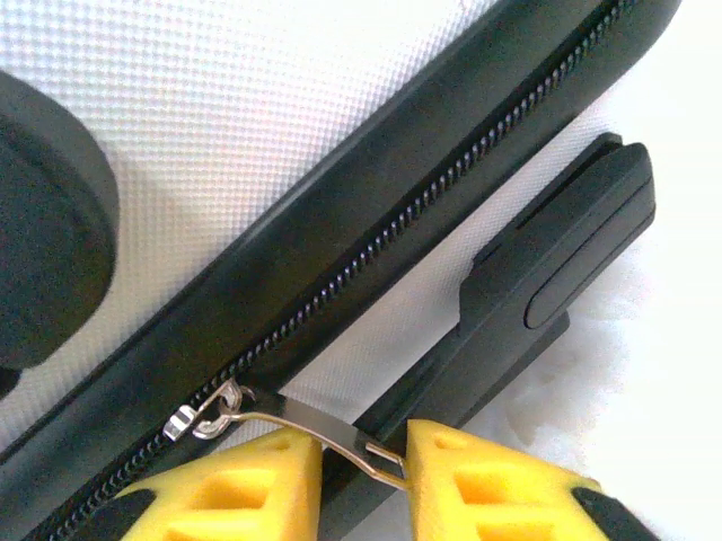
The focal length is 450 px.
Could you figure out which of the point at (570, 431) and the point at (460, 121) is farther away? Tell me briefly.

The point at (570, 431) is further away.

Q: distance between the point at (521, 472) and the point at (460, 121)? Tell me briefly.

That's roughly 5.5 centimeters.

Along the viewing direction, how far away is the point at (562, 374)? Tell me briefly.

Maybe 14.9 centimeters.

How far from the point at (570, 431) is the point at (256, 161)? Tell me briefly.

The distance is about 13.0 centimeters.

